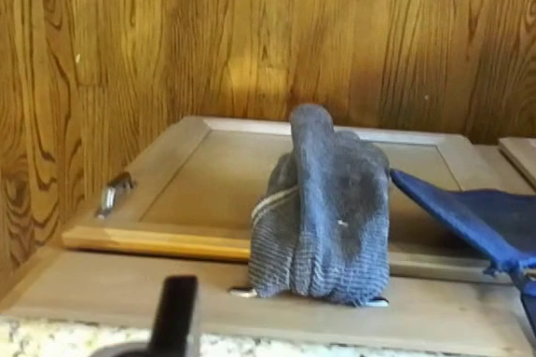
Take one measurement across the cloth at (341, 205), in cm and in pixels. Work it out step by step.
Actual size ~ 11.2 cm
Edge pixels: (261, 200), (387, 208)
Size in pixels = sqrt((387 - 261)**2 + (208 - 200)**2) = 126 px
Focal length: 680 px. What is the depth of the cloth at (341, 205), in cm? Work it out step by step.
Distance = focal length * actual size / size in pixels = 680 * 11.2 / 126 = 60.4 cm
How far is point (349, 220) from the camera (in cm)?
58.6
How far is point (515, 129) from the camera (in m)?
1.27
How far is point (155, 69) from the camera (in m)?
1.31
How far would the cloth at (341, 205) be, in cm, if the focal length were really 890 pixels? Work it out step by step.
Distance = focal length * actual size / size in pixels = 890 * 11.2 / 126 = 79.1 cm
